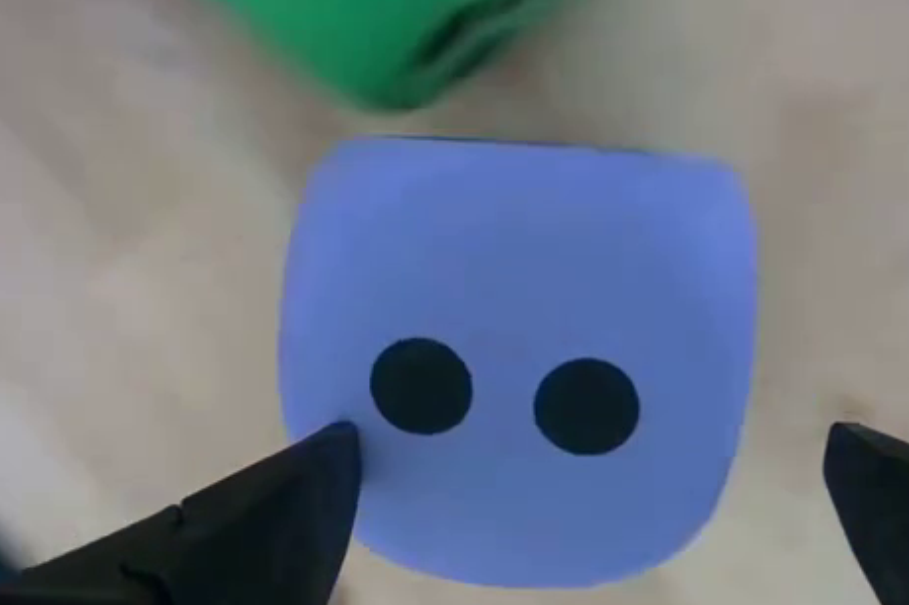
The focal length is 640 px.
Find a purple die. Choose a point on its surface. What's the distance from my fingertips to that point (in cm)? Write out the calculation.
Where the fingertips would meet: pixel (591, 452), depth ≈ 10.9 cm
Purple die: pixel (520, 299), depth ≈ 10.1 cm
Ahead = object depth - fingertip depth = 10.1 - 10.9 = -0.8 cm
Right of the fingertips ≈ -1.2 cm
Down from the fingertips ≈ -2.5 cm
Total distance = √(ahead² + right² + down²) = √((-0.8)² + (-1.2)² + (-2.5)²) = 2.9 cm
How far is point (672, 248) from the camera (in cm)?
9.8
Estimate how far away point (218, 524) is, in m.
0.069
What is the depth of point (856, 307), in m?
0.171
